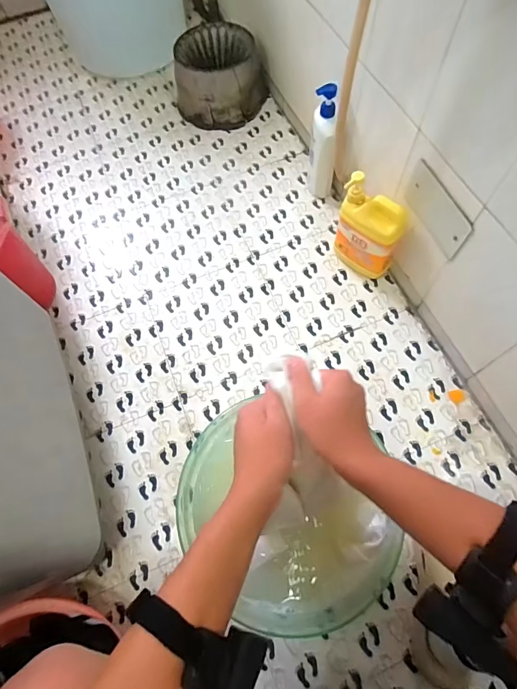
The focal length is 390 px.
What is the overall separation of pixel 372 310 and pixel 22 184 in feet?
3.611

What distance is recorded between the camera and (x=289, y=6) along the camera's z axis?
0.959 meters

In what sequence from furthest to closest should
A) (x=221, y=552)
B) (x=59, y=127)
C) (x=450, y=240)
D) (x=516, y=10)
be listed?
(x=59, y=127)
(x=450, y=240)
(x=516, y=10)
(x=221, y=552)

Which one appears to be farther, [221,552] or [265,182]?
[265,182]

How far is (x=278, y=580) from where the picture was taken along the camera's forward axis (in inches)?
22.22

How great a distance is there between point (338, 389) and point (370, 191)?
701mm

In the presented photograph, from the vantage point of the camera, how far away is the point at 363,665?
678 millimetres

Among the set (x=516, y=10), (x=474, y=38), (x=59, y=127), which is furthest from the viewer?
(x=59, y=127)

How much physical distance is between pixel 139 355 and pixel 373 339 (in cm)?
56.3

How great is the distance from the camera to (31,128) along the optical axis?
1.269 m

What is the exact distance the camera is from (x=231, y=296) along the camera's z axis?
98.5 centimetres

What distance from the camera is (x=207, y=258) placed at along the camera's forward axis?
1041 millimetres

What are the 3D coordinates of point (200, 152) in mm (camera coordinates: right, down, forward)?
(-179, -594, 1196)

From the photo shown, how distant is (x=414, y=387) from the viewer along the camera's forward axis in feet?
2.841

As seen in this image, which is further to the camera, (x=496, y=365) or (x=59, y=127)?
(x=59, y=127)

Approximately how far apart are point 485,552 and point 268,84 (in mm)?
1419

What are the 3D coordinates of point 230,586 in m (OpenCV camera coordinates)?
(-0.022, 0.191, 0.305)

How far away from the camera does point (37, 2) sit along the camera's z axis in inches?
60.82

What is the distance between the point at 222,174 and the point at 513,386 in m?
0.931

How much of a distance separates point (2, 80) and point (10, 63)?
10.2cm

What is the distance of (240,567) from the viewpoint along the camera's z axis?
1.028 feet

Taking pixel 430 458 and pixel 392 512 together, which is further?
pixel 430 458

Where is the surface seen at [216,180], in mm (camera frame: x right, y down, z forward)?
(-123, -484, 1146)
